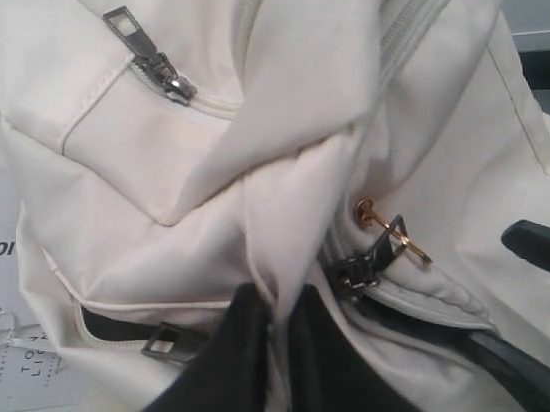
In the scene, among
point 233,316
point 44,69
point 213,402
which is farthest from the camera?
point 44,69

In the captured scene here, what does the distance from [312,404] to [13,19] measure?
0.576 ft

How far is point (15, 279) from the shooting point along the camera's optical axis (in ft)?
0.72

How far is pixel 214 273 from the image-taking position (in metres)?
0.13

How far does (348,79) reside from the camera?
11.0cm

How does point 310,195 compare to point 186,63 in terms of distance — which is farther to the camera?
point 186,63

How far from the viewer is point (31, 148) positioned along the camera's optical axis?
6.58 inches

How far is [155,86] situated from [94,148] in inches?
1.37

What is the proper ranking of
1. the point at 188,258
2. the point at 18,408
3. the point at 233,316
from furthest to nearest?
the point at 18,408 > the point at 188,258 > the point at 233,316

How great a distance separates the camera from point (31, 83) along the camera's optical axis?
0.17 meters

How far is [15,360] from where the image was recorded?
0.737 ft

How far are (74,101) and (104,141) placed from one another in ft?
0.06

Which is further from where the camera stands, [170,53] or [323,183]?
[170,53]

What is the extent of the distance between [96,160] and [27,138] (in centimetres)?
2.5

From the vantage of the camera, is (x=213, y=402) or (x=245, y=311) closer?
(x=213, y=402)

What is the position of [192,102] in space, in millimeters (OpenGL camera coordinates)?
(-31, 40, -186)

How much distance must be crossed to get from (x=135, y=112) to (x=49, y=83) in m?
0.03

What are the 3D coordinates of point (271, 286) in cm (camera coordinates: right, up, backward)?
(-0.1, -1.8, -11.1)

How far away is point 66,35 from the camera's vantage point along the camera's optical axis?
0.18m

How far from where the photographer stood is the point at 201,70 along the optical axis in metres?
0.19

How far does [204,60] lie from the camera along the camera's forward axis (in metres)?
0.19

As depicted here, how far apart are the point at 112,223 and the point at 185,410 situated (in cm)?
10.0

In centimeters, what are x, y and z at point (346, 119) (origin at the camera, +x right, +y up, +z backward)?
(1.6, 1.9, -10.9)
